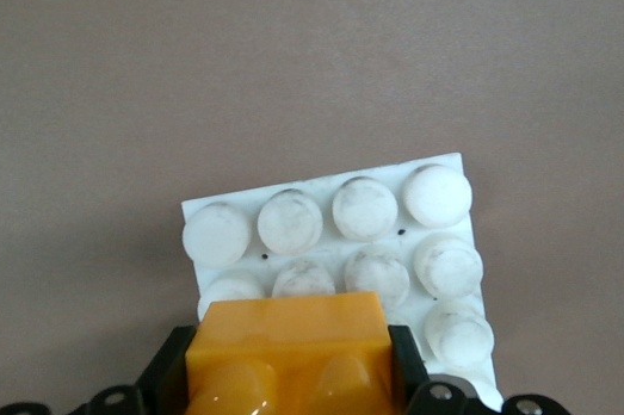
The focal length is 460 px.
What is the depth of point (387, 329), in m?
0.14
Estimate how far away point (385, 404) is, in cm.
12.6
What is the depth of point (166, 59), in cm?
21.0
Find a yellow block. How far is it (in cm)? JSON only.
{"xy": [288, 367], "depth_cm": 13.6}
